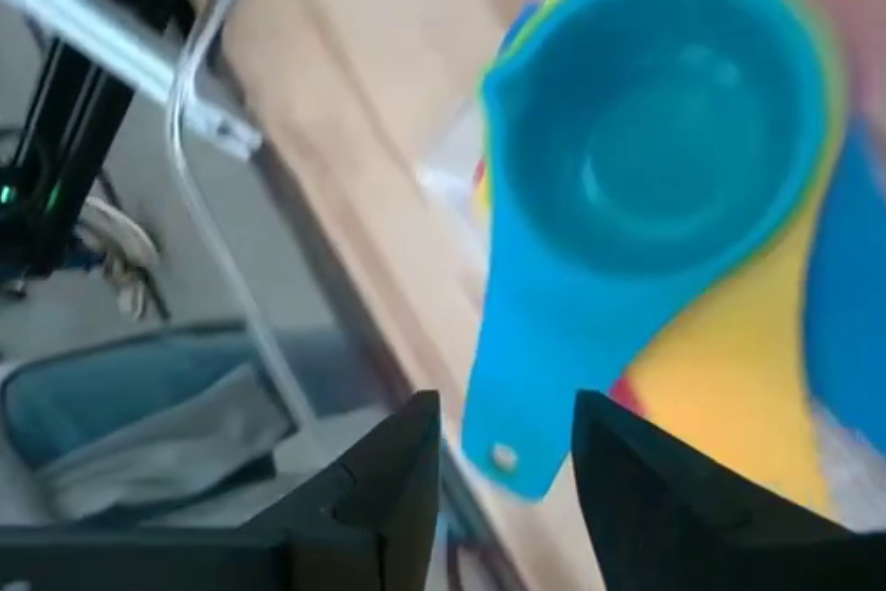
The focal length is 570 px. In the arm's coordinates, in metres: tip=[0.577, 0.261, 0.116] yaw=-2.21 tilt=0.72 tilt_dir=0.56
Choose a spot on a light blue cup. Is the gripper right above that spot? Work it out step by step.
Light blue cup: pixel (655, 97)
Going straight down, the gripper lands at: (599, 380)
Error right in the image ≈ 0.007 m
Error up in the image ≈ 0.068 m
Image right, in the arm's axes = (cos(yaw), sin(yaw)) = (cos(-2.21), sin(-2.21)) = (-0.597, -0.803)
Image up, in the arm's axes = (-sin(yaw), cos(yaw)) = (0.803, -0.597)
Move = error right × image right + error up × image up = 0.007 × (-0.597, -0.803) + 0.068 × (0.803, -0.597) = (0.050, -0.046) m
Goal = tip + move = (0.577, 0.261) + (0.050, -0.046) = (0.627, 0.215) m
Length of the move = √(0.050² + (-0.046)²) = 0.068 m
Lined up (within 0.02 m)? 0.068 ≥ 0.02, so no
